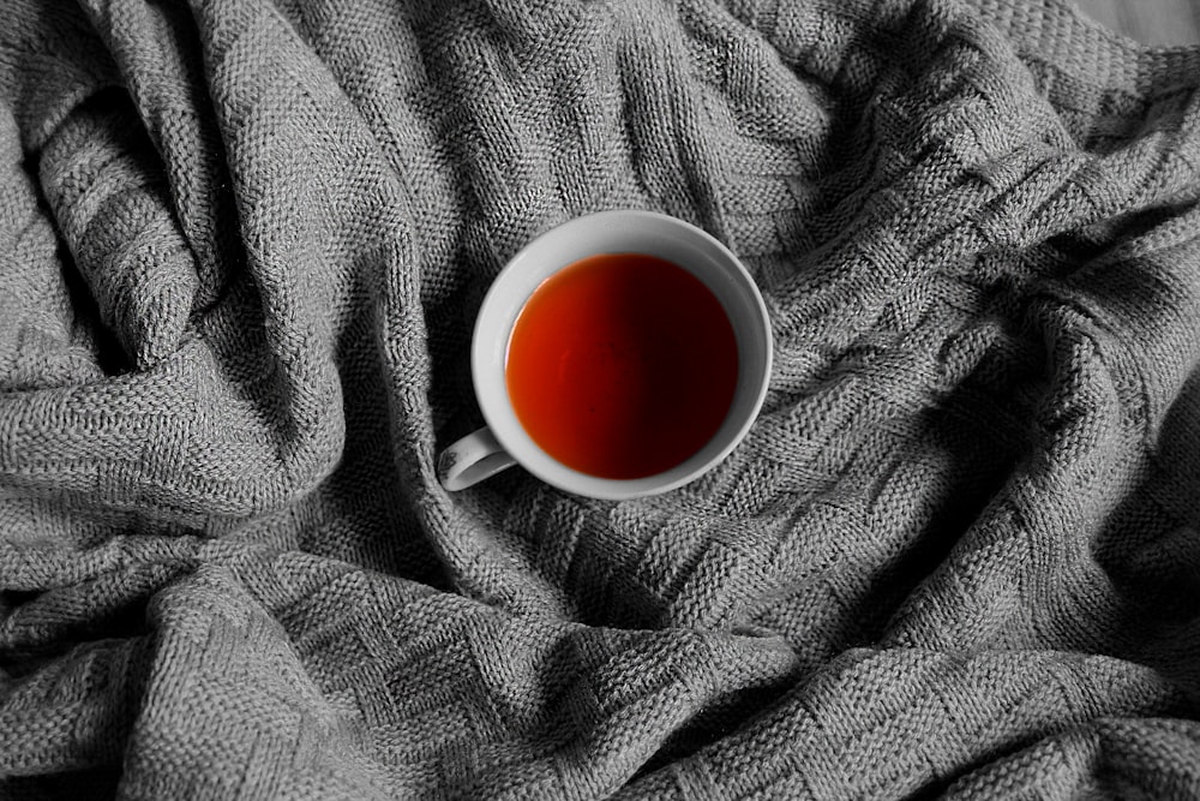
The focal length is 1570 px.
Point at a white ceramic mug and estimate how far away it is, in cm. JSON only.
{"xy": [561, 256], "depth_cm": 50.2}
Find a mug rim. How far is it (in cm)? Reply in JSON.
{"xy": [498, 351], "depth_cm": 50.1}
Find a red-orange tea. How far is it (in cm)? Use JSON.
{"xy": [621, 366], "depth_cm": 50.7}
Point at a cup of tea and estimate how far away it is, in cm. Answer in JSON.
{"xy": [616, 359], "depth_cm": 50.7}
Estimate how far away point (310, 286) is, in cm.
49.6
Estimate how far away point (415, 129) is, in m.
0.51
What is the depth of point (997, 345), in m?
0.51
